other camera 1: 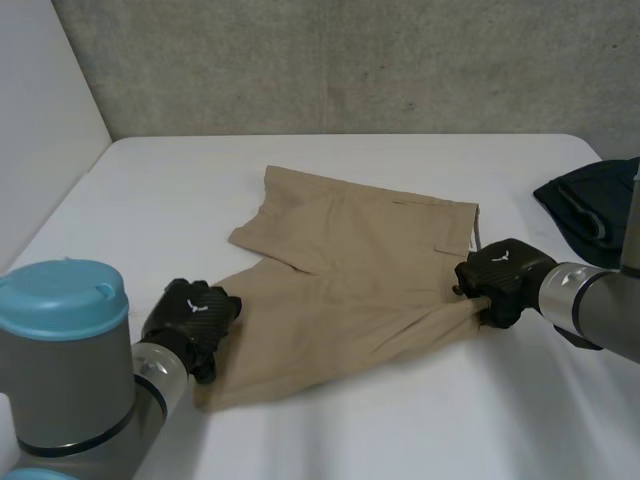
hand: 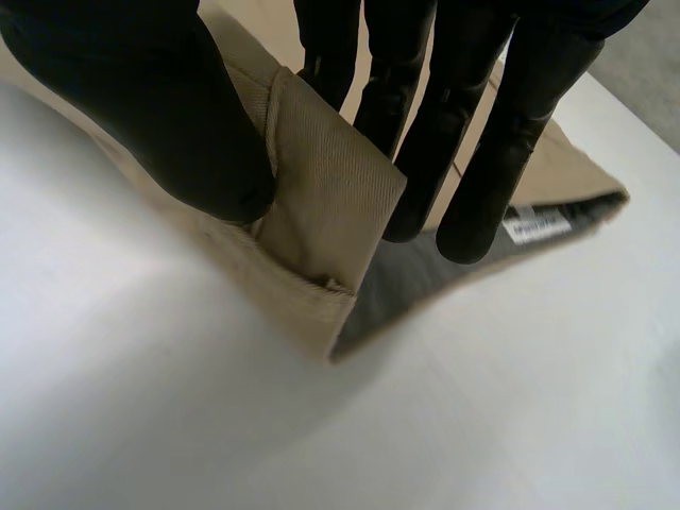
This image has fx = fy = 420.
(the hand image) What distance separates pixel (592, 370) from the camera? Roughly 23.4 cm.
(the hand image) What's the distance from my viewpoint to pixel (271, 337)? Somewhere near 17.0 cm.
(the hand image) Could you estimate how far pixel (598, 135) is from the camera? Pixel (598, 135) sits about 44.6 cm away.
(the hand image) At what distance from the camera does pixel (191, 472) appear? Roughly 13.3 cm from the viewpoint.
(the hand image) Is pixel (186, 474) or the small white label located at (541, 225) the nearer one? Looks like pixel (186, 474).
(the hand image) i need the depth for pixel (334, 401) Approximately 16.6 cm.
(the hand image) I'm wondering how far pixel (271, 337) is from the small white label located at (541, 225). The distance is about 21.7 cm.
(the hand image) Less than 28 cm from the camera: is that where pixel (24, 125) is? Yes
